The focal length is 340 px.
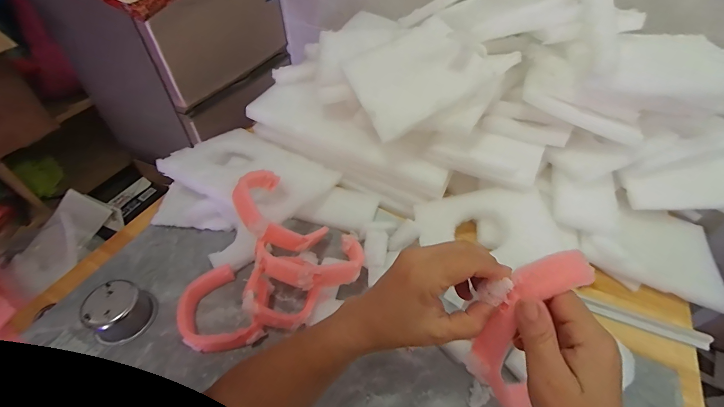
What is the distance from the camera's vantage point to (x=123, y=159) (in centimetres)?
122.9

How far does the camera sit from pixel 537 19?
547 millimetres

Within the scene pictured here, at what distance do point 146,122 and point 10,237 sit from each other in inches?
20.02

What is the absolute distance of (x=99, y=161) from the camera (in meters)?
1.20

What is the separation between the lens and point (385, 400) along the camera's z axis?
413 millimetres

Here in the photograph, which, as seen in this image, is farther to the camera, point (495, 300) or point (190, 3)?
point (190, 3)

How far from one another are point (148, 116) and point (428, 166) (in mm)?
1043

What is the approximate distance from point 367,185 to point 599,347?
1.470ft

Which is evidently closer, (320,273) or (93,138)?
(320,273)

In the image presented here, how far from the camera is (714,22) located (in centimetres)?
64.8

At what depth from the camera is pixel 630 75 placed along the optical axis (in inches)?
17.55

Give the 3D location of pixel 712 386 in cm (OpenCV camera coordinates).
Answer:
(104.7, 54.6, 101.2)

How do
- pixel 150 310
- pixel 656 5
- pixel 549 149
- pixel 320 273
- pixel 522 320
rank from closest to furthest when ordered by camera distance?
pixel 522 320 → pixel 320 273 → pixel 150 310 → pixel 549 149 → pixel 656 5

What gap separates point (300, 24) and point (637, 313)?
1101mm

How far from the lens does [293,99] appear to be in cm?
63.3

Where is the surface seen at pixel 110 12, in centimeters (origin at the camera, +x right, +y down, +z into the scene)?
(-62.3, -47.5, 84.1)

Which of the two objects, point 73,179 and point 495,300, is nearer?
point 495,300

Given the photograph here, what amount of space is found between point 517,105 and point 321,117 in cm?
35.4

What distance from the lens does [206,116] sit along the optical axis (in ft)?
3.05

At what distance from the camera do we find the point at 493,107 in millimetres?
593

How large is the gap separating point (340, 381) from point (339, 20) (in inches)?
38.53

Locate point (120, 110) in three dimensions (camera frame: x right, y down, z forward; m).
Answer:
(-0.801, -0.308, 1.123)

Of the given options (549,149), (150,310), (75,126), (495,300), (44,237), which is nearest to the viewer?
(495,300)
